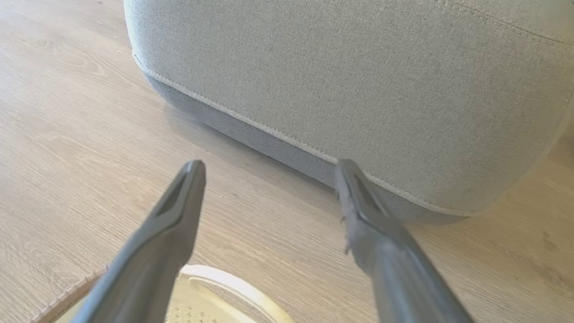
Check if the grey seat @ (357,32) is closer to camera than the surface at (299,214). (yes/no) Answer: yes
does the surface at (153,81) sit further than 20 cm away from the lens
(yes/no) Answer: yes
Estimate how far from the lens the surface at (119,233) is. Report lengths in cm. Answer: ~44.2 cm
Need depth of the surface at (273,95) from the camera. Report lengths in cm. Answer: ~41.4 cm
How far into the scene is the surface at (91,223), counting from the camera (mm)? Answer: ~442 mm
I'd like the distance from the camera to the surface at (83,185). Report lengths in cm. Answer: ~47.6 cm
